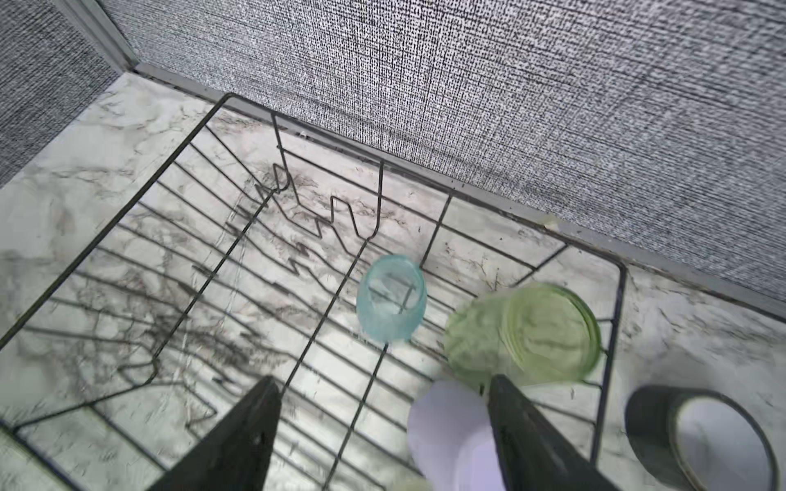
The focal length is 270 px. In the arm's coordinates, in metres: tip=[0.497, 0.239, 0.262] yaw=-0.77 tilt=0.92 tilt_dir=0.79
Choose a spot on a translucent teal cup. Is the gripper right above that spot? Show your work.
Translucent teal cup: at (397, 323)
Going straight down, the gripper lands at: (380, 385)
Gap right in the image ~ 0.013 m
Gap up in the image ~ 0.046 m
Image right, in the arm's axes = (cos(yaw), sin(yaw)) = (cos(-0.77), sin(-0.77)) = (0.718, -0.696)
Image up, in the arm's axes = (-sin(yaw), cos(yaw)) = (0.696, 0.718)
Move = gap right * image right + gap up * image up = 0.013 * (0.718, -0.696) + 0.046 * (0.696, 0.718) = (0.041, 0.024) m
Target = tip + move = (0.497, 0.239) + (0.041, 0.024) = (0.538, 0.263) m
Length of the move = sqrt(0.041**2 + 0.024**2) = 0.048 m
Lined up (within 0.02 m)? 0.048 >= 0.02, so no
